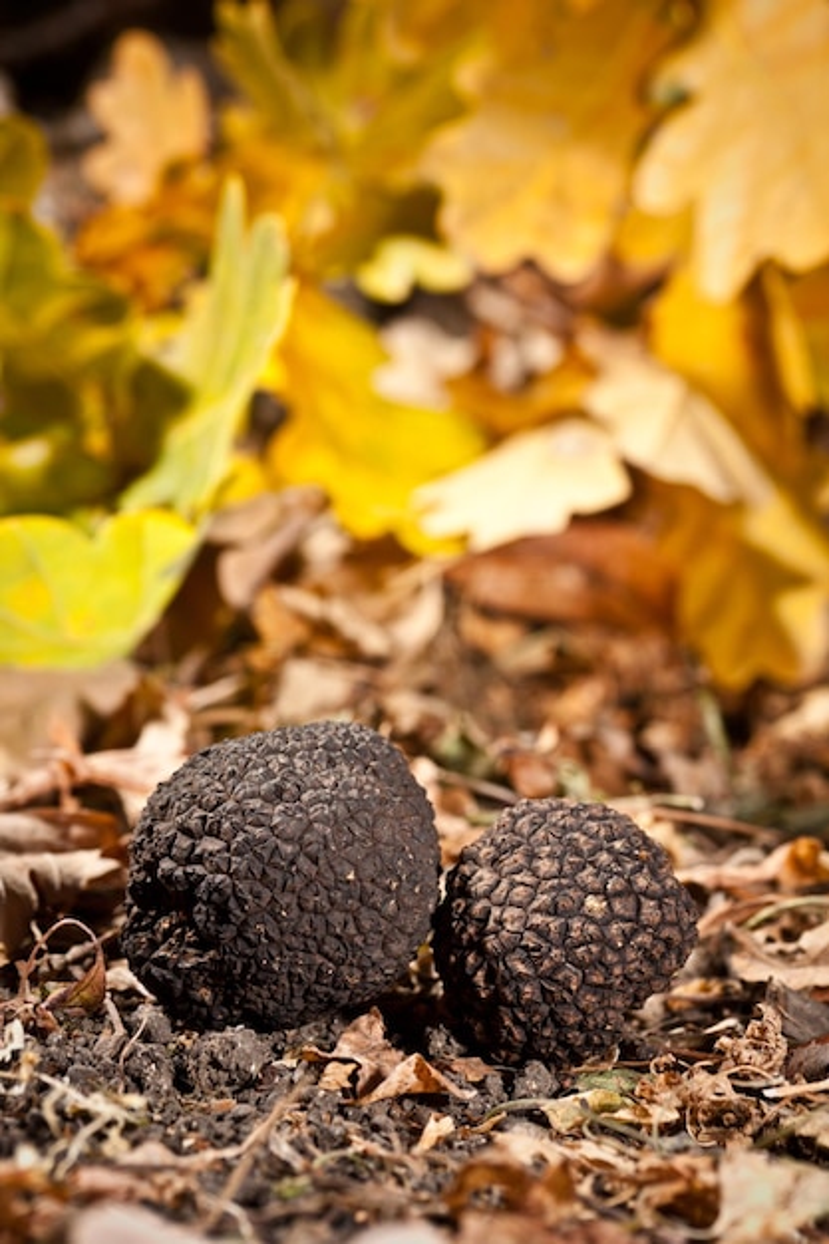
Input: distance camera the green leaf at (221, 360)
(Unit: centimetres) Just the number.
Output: 41.5
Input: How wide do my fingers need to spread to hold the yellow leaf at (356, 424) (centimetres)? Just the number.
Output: 4.5
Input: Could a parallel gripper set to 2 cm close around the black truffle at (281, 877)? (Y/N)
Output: N
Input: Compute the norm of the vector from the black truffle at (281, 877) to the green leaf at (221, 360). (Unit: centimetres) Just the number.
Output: 14.7
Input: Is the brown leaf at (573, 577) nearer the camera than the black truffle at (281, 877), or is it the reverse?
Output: black truffle
